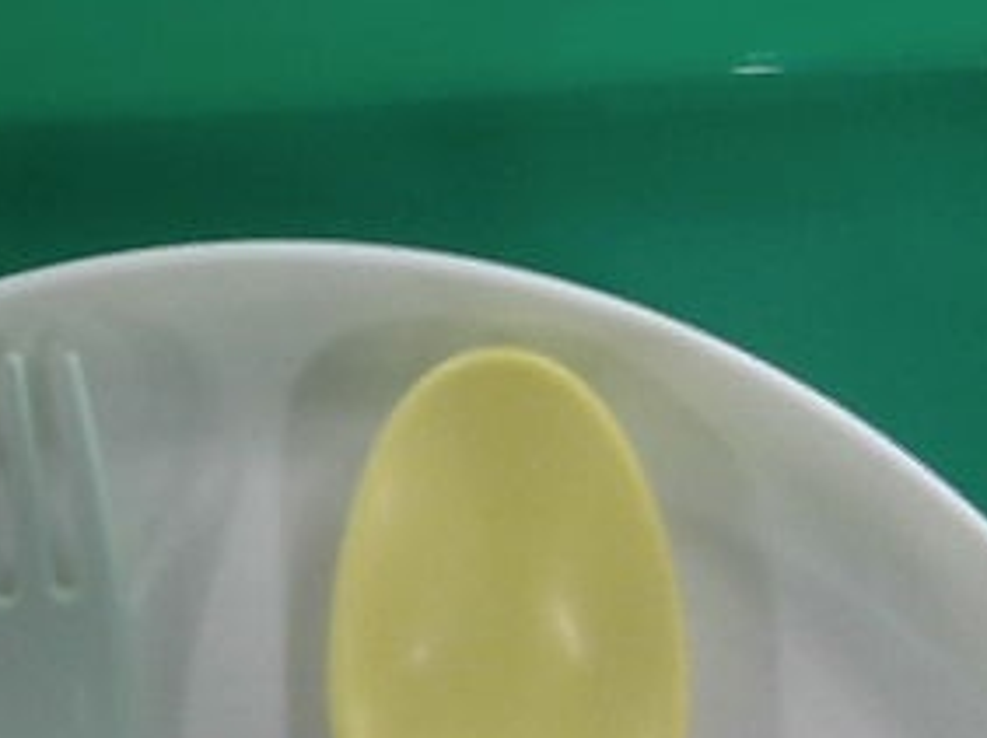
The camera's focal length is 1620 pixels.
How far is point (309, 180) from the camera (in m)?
0.174
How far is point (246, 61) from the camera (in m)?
0.167
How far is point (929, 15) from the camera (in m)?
0.168
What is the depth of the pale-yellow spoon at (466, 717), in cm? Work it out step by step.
True span ≈ 3.3 cm
Edge pixels: (330, 717), (684, 717)
Span in the image = 684 - 330 = 354 px
Depth = focal length * true span / span in the image = 1620 * 3.3 / 354 = 15.1 cm
